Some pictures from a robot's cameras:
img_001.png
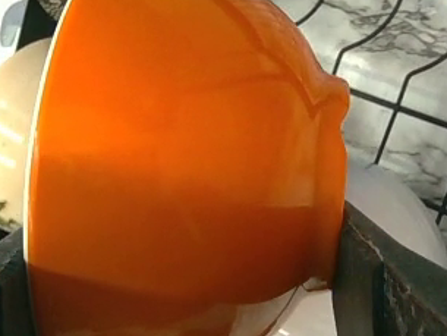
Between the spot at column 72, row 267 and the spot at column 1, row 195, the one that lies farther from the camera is the spot at column 1, row 195.
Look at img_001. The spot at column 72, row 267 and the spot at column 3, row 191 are 0.19 m apart.
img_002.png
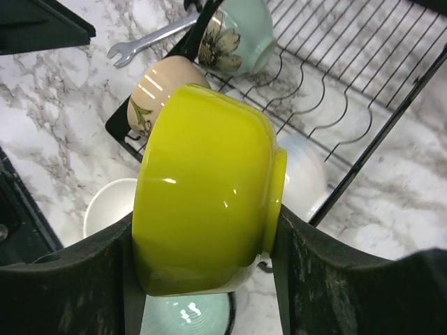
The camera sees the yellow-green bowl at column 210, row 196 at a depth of 0.10 m.
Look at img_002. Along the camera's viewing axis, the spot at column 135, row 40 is 0.48 m out.
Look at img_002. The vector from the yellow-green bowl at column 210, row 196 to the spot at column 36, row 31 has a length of 0.25 m.
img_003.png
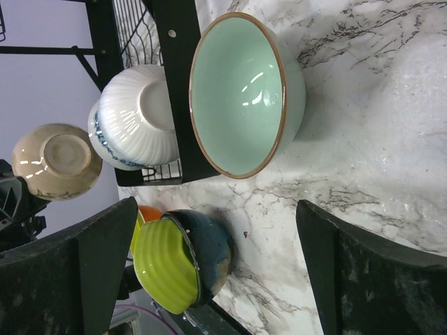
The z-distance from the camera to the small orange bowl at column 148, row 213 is 0.50 m.
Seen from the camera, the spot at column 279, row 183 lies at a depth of 0.27 m.
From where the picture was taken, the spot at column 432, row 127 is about 0.16 m away.
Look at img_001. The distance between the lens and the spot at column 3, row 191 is 0.27 m.
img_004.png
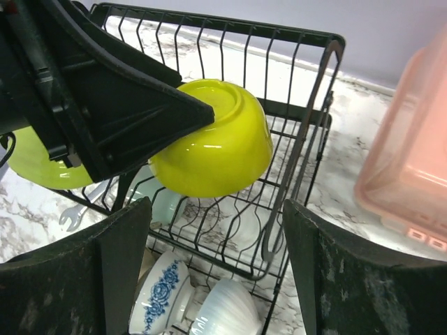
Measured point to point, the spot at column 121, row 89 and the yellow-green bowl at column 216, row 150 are 0.08 m apart.
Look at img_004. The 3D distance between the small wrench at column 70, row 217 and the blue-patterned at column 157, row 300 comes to 0.31 m.
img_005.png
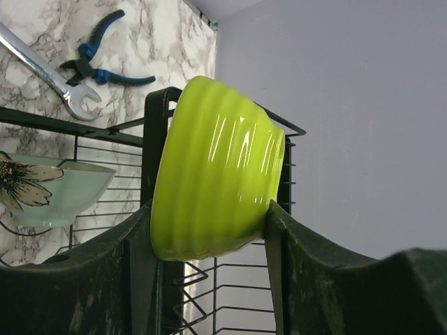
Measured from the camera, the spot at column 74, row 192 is 0.25 m away.
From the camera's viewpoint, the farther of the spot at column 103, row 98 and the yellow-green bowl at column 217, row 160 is the spot at column 103, row 98.
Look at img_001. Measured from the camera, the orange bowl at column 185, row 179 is 0.11 m away.
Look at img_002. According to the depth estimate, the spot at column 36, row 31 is 0.24 m from the camera.
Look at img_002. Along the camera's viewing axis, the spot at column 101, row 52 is 0.48 m out.
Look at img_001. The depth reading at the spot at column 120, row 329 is 0.11 m.
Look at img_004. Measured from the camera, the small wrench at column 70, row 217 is 0.54 m away.
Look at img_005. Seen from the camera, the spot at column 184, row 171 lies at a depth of 0.11 m.
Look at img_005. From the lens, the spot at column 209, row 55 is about 0.62 m away.
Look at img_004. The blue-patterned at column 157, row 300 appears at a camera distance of 0.34 m.
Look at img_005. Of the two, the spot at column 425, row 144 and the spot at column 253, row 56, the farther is the spot at column 253, row 56.
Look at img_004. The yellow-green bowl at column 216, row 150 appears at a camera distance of 0.20 m.
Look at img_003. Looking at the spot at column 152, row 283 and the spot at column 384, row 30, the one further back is the spot at column 152, row 283.
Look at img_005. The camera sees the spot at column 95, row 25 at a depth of 0.40 m.
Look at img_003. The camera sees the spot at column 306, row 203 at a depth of 0.13 m.
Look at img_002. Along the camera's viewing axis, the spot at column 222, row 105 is 0.12 m out.
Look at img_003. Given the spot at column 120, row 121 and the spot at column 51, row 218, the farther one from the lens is the spot at column 51, row 218.
